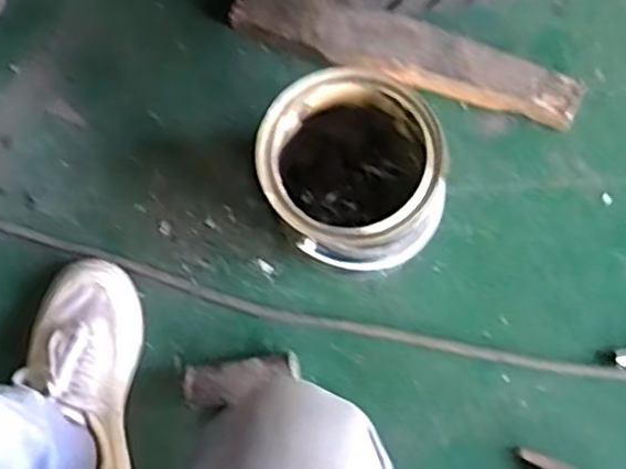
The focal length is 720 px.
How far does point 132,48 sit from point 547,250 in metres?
0.506

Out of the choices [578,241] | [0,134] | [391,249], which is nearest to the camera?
[391,249]

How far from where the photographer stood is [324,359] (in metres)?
0.741

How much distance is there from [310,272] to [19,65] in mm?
406

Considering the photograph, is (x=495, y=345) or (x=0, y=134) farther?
(x=0, y=134)

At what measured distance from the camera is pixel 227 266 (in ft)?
2.512

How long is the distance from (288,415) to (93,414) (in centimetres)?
21.5

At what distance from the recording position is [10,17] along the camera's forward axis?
32.30 inches

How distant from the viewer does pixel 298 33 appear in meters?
0.786

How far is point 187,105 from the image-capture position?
0.808 metres

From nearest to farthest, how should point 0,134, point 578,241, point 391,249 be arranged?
point 391,249 → point 578,241 → point 0,134

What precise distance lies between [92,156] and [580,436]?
58.9cm

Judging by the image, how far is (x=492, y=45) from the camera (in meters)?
0.778

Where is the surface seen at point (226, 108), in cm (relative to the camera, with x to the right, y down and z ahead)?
(-9.5, -13.9, 79.9)

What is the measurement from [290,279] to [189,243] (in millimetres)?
117

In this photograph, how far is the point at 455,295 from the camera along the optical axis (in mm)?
733

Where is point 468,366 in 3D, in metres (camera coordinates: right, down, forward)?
(0.157, 0.132, 0.719)

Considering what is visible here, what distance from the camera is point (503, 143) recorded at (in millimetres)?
769

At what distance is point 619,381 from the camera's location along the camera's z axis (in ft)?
2.242

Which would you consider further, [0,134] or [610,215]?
[0,134]

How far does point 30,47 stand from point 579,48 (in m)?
0.615

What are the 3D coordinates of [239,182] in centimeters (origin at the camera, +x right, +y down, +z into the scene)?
(-7.9, -5.7, 78.3)

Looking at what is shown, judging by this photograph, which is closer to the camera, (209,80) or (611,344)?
(611,344)
